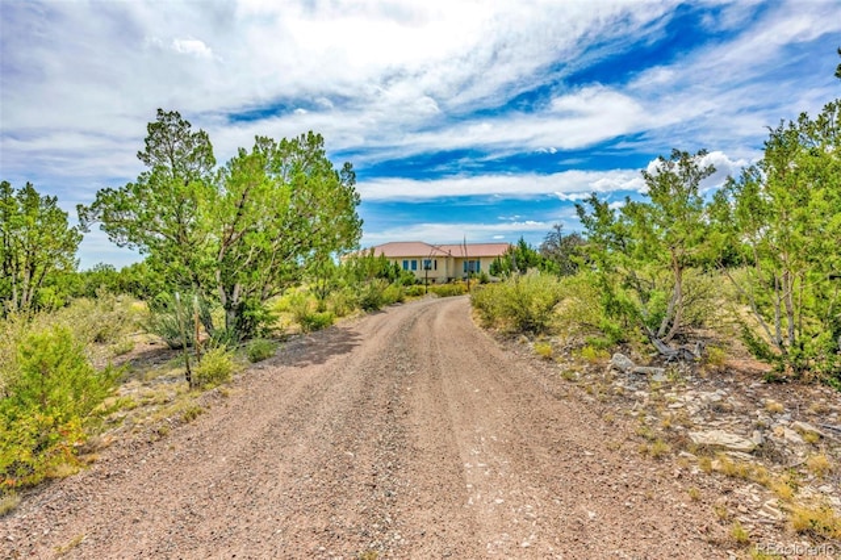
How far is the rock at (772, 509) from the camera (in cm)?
367.6
